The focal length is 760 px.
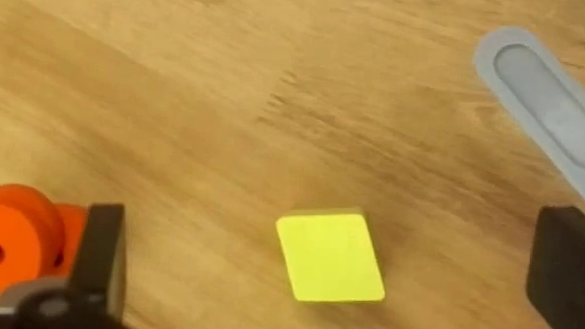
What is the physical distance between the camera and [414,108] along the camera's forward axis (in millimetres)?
281

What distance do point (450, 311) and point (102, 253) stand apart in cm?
17.9

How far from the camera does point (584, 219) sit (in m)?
0.157

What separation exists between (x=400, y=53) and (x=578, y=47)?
58 mm

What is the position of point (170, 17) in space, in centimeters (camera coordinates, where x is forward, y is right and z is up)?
(28.9, -4.7, 5.7)

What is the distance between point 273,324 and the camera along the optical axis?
28.7cm

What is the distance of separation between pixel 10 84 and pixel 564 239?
22.1cm

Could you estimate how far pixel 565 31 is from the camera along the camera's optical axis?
0.276 metres

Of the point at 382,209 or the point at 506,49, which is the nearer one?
the point at 506,49

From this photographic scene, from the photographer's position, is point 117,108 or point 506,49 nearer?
point 506,49

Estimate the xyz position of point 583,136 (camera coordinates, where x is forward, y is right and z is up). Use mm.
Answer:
(222, 78, 8)

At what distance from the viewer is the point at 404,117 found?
0.924ft

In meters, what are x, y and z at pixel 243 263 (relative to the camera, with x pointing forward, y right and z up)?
(0.288, -0.019, -0.037)

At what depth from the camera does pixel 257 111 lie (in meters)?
0.287

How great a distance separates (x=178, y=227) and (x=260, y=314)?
45mm

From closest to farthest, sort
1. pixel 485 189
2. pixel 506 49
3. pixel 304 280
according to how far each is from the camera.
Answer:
pixel 506 49 → pixel 304 280 → pixel 485 189

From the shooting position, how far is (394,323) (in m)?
0.283

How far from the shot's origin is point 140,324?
292 millimetres

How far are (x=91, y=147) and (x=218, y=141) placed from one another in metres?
0.051

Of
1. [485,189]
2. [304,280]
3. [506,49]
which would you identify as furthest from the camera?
[485,189]

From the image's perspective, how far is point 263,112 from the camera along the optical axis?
28.6 cm

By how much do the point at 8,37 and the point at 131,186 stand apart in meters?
0.079

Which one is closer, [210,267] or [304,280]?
[304,280]
